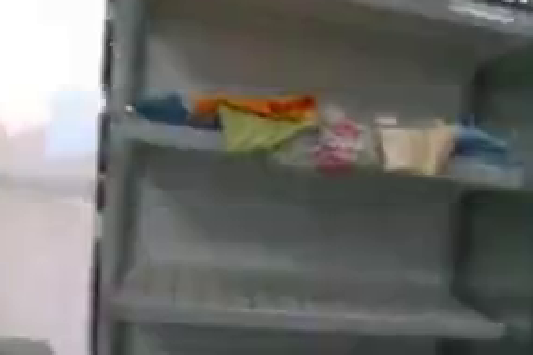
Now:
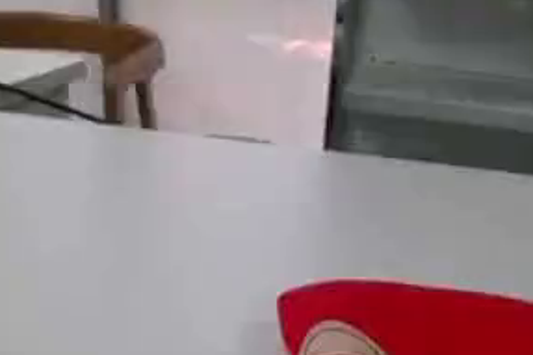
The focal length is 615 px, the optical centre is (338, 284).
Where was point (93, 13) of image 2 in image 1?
out of view
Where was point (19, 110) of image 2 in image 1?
out of view
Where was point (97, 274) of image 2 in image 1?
out of view
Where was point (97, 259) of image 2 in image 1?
out of view
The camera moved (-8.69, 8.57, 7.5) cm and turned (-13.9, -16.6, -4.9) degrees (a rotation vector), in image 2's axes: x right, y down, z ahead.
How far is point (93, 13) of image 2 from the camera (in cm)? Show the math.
Same point in image 1: out of view, so can't triangulate
Estimated depth ≈ 177.5 cm
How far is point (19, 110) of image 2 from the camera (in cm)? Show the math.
Same point in image 1: out of view, so can't triangulate
Estimated depth ≈ 72.7 cm
